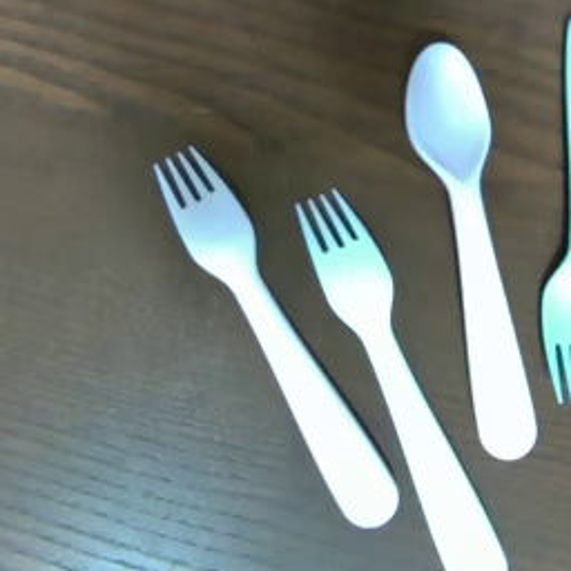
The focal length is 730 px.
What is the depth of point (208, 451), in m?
0.271
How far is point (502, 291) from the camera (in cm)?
28.0
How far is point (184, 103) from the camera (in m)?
0.291
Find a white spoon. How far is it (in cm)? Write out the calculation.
Location: (451, 128)
Opposite edges: (431, 46), (522, 456)
Apparent span = √((522 − 431)² + (456 − 46)²) = 420 px
True span ≈ 16.2 cm
Depth = focal length × true span ÷ apparent span = 730 × 16.2 ÷ 420 = 28.2 cm
